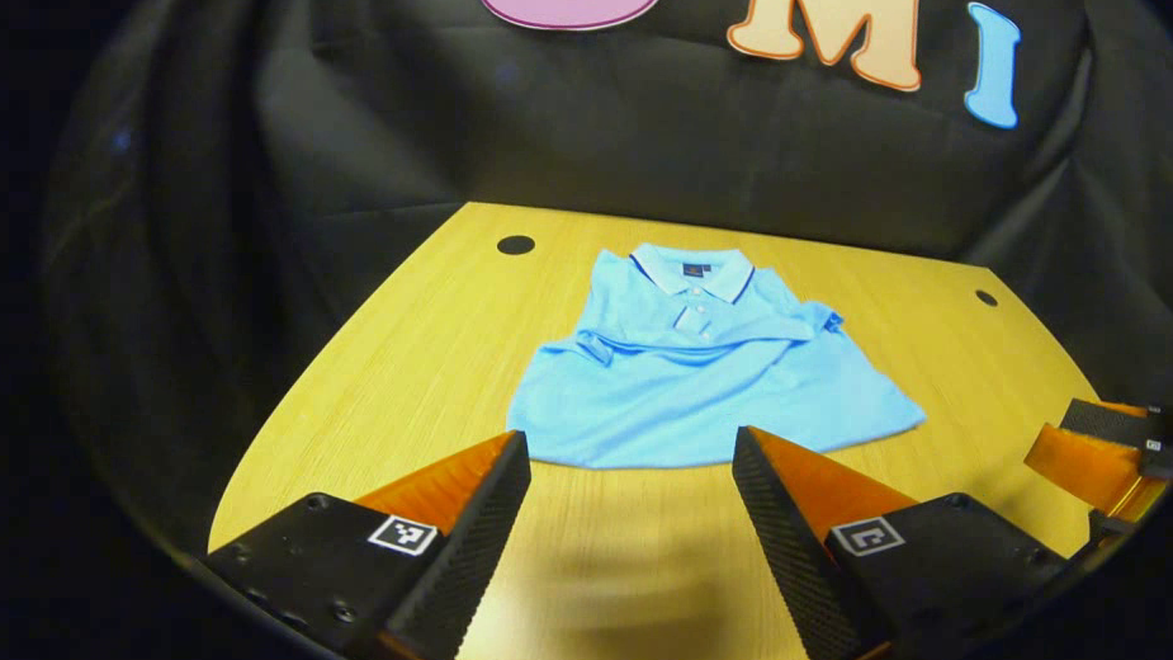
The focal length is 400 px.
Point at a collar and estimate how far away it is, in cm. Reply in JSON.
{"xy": [657, 260], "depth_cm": 51.2}
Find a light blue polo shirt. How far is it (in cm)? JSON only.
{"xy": [696, 356], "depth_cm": 37.8}
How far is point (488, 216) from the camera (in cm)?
60.1
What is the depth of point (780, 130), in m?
0.533
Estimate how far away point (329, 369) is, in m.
0.293
